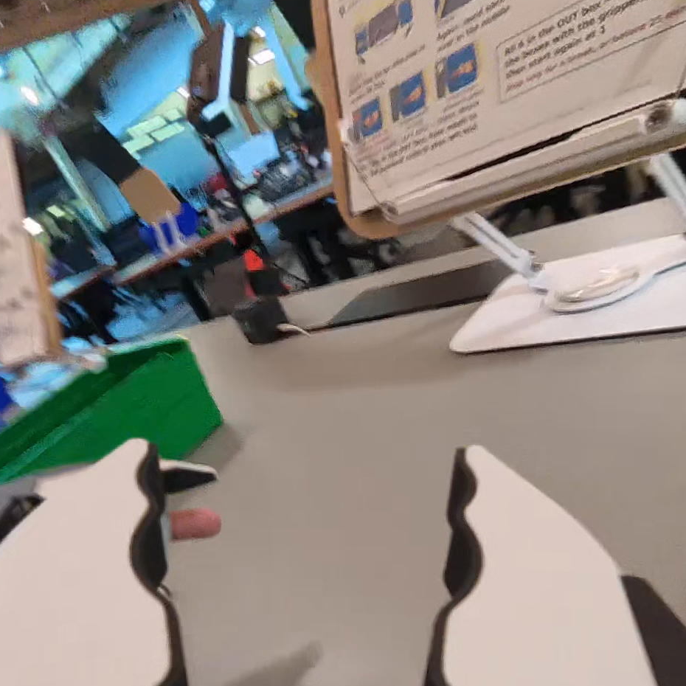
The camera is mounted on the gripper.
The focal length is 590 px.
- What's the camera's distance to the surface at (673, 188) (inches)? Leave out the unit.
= 17.8
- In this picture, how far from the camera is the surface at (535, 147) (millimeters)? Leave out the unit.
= 434
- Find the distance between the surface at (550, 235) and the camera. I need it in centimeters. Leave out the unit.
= 74.0
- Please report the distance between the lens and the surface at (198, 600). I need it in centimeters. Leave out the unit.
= 37.6
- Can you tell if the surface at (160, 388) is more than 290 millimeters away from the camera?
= Yes
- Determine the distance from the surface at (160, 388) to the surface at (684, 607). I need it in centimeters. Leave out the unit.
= 49.8
